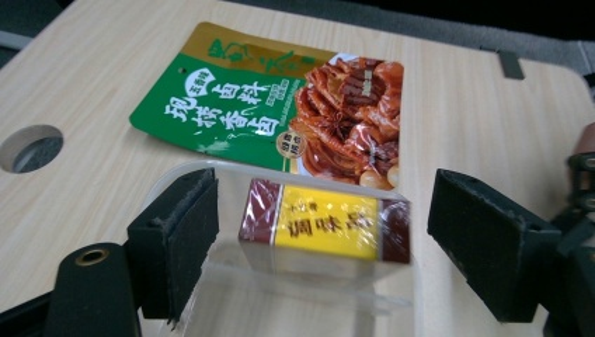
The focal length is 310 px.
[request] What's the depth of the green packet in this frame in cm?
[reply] 28.1 centimetres.
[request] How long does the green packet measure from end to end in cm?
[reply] 22.8 centimetres.
